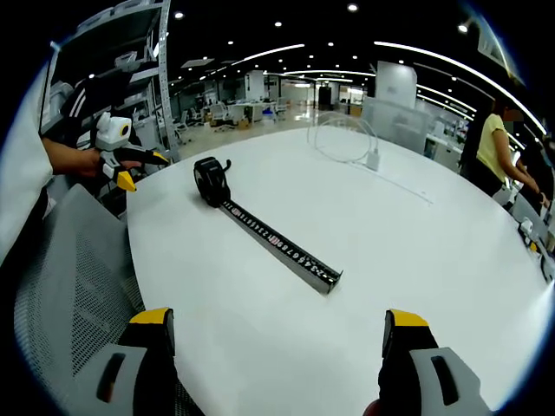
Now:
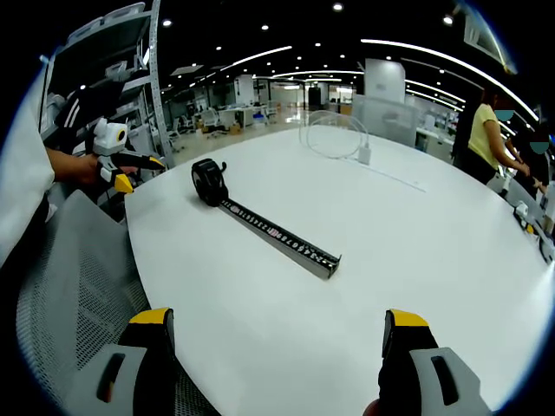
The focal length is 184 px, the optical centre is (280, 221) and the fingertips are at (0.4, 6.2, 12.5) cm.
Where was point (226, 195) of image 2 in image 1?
[228, 196]
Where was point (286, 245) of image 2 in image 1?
[286, 255]
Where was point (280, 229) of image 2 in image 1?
[281, 237]
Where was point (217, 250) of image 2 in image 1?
[215, 254]
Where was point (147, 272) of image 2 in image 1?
[145, 271]
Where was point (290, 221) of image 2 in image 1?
[290, 228]
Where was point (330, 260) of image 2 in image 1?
[330, 275]
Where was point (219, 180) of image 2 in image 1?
[222, 180]
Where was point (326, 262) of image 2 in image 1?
[327, 276]
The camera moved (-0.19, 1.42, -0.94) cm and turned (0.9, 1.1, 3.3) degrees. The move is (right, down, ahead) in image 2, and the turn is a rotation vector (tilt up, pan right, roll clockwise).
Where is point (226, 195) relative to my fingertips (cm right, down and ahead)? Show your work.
Same point in image 1: (228, 196)
Lens distortion: small
With the camera's turn undone = (228, 196) rotated by (-0.9, -1.1, -3.3) degrees = (223, 202)
Disparity in y = 202 - 195 = 7 px, too small to triangulate
Depth ≈ 34.2 cm
Right of the camera ≈ -10.3 cm
Down from the camera ≈ -5.0 cm
Offset = (right, down, depth) - fingertips = (-10.3, -5.0, 34.2) - (0.4, 6.2, 12.5) = (-10.7, -11.2, 21.7) cm
Between the fingers? no
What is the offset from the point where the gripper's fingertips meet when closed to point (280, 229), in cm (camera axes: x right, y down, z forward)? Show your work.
Same point in image 1: (281, 237)
Lens distortion: small
With the camera's turn undone = (281, 237) rotated by (-0.9, -1.1, -3.3) degrees = (278, 240)
Disparity in y = 240 - 229 = 11 px
Pixels from centre = 240 - 221 = 19 px
Depth = (focal length · move down - pixels from centre · move ahead) / disparity = (184 · 1.42 - 19 · (-0.94)) / 11 = (261.28 - (-17.86)) / 11 = 279.14 / 11 = 25.4 cm
Right of the camera = (x - centre x) · depth / focal length = (280 - 280) · 25.4 / 184 = 0.0 cm
Down from the camera = (y - centre y) · depth / focal length = (229 - 221) · 25.4 / 184 = 1.1 cm
Offset = (right, down, depth) - fingertips = (0.0, 1.1, 25.4) - (0.4, 6.2, 12.5) = (-0.4, -5.1, 12.9) cm
Between the fingers? no
